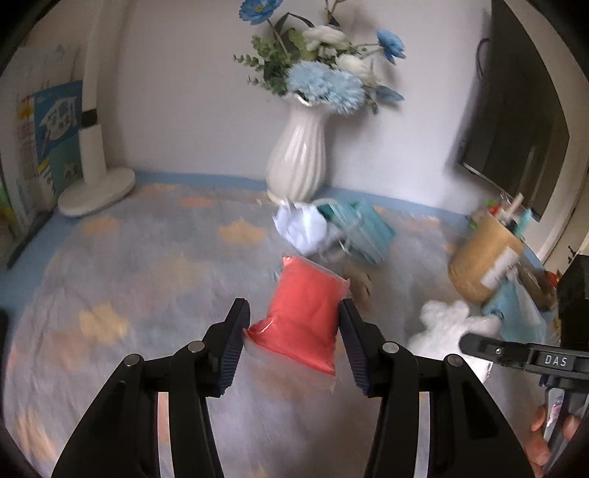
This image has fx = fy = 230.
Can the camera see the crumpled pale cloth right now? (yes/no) yes
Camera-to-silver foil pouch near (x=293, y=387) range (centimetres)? no silver foil pouch in this image
